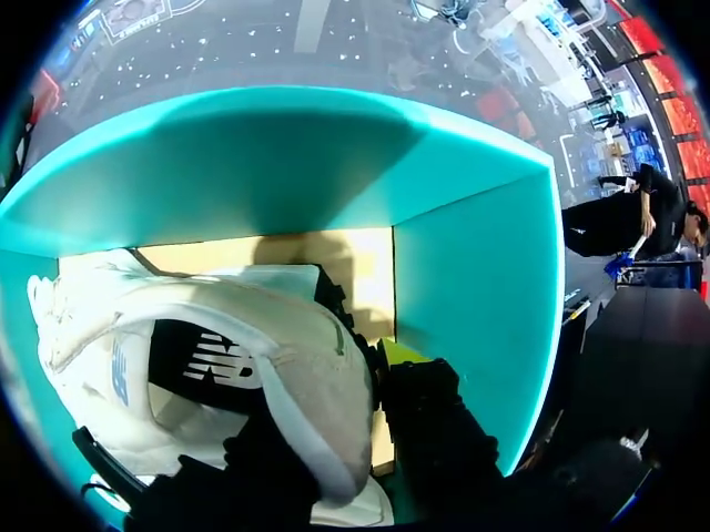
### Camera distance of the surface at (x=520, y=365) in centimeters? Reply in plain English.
Judging by eye, the surface at (x=520, y=365) is 7.2 cm from the camera.

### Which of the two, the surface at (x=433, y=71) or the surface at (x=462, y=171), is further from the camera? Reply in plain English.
Checking the surface at (x=433, y=71) against the surface at (x=462, y=171), the farther from the camera turns out to be the surface at (x=433, y=71).

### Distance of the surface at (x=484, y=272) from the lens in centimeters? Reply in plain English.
From the viewpoint of this photo, the surface at (x=484, y=272) is 9.6 cm away.

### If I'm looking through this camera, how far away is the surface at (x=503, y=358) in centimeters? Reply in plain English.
Seen from the camera, the surface at (x=503, y=358) lies at a depth of 8.3 cm.

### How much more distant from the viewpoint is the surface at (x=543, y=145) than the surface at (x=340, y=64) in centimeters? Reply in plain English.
The difference in camera distance, the surface at (x=543, y=145) minus the surface at (x=340, y=64), is 11.4 cm.

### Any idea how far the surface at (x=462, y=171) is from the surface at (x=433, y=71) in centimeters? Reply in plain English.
The direct distance between the surface at (x=462, y=171) and the surface at (x=433, y=71) works out to 26.5 cm.

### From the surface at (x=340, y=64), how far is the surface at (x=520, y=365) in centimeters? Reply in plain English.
The direct distance between the surface at (x=340, y=64) and the surface at (x=520, y=365) works out to 28.1 cm.

